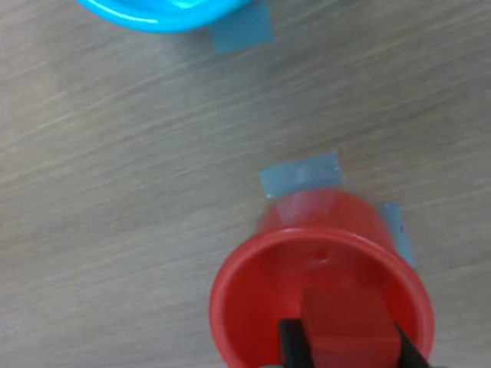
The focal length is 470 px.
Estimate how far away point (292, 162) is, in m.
0.26
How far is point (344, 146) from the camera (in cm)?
24.9
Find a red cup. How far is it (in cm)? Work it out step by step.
Position in the image: (321, 238)
Edges: (214, 282), (413, 271)
Apparent span = √((413 − 214)² + (282 − 271)²) = 199 px
Actual span ≈ 8.3 cm
Distance = focal length × actual span ÷ apparent span = 470 × 8.3 ÷ 199 = 19.6 cm
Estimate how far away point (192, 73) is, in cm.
25.3
